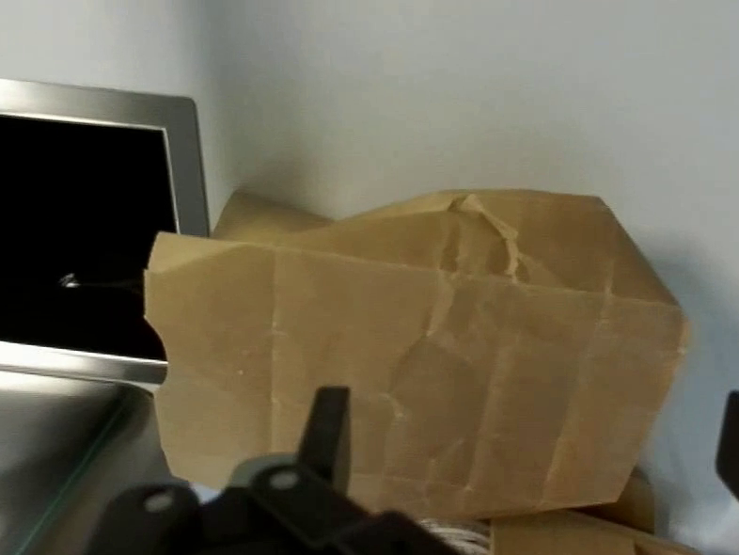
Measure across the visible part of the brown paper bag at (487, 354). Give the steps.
True span ~ 23.8 cm
Edges: (167, 359), (683, 351)
Apparent span = sqrt((683 - 167)**2 + (359 - 351)**2) = 516 px
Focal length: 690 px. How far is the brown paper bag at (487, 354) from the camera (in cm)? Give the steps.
Distance from the camera = focal length * true span / apparent span = 690 * 23.8 / 516 = 31.8 cm
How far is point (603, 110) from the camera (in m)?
0.328
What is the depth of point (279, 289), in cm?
30.9
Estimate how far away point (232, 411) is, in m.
0.347
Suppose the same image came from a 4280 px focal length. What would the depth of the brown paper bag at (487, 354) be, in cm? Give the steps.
Distance from the camera = focal length * true span / apparent span = 4280 * 23.8 / 516 = 197.4 cm
